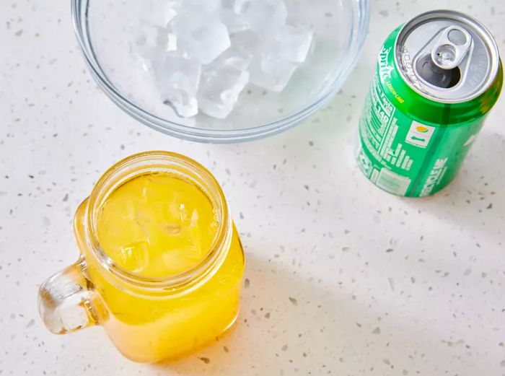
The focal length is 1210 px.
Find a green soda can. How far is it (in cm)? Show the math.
Location: (428, 102)
Opposite edges: (390, 192), (465, 14)
Size in the image = sqrt((465 - 390)^2 + (192 - 14)^2) = 193 px
Physical size ≈ 10.2 cm
Distance = focal length * physical size / size in the image = 1210 * 10.2 / 193 = 63.9 cm
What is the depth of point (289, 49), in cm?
72.9
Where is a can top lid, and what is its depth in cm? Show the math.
Location: (446, 56)
Opposite edges: (397, 39), (496, 73)
Size in the image = sqrt((496 - 397)^2 + (73 - 39)^2) = 105 px
Physical size ≈ 5.5 cm
Distance = focal length * physical size / size in the image = 1210 * 5.5 / 105 = 63.4 cm
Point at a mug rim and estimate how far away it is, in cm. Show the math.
Location: (216, 200)
Opposite edges: (100, 177), (221, 262)
Size in the image = sqrt((221 - 100)^2 + (262 - 177)^2) = 148 px
Physical size ≈ 7.3 cm
Distance = focal length * physical size / size in the image = 1210 * 7.3 / 148 = 59.7 cm
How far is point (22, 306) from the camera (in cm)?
67.7
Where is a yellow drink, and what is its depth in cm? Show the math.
Location: (158, 260)
Opposite edges: (148, 155), (169, 357)
Size in the image = sqrt((169 - 148)^2 + (357 - 155)^2) = 203 px
Physical size ≈ 10.4 cm
Distance = focal length * physical size / size in the image = 1210 * 10.4 / 203 = 62.0 cm
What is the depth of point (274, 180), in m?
0.710
